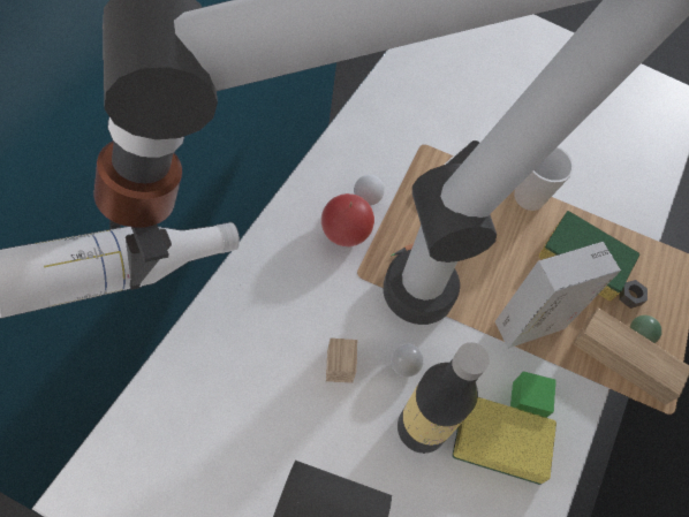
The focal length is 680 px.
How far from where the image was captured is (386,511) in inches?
17.44

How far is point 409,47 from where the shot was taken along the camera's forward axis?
1.114 m

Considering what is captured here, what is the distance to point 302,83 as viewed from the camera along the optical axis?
1.424 meters

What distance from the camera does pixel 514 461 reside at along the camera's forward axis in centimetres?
77.2

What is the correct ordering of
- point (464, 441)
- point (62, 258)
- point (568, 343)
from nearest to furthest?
point (62, 258) < point (464, 441) < point (568, 343)

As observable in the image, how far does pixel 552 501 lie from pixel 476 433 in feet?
0.384

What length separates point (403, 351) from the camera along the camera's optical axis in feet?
2.668

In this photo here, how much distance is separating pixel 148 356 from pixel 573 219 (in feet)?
2.935

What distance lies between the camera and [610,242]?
3.028ft

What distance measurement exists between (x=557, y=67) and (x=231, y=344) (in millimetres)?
500

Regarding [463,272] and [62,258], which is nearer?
[62,258]

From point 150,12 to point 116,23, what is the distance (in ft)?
0.078

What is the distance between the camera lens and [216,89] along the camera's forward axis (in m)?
0.476

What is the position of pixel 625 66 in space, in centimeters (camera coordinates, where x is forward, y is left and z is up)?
(51.4, -21.8, 14.9)

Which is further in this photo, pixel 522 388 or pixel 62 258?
pixel 522 388

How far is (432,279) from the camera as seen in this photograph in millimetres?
801

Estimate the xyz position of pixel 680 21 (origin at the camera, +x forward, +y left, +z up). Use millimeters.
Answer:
(482, -247, 174)
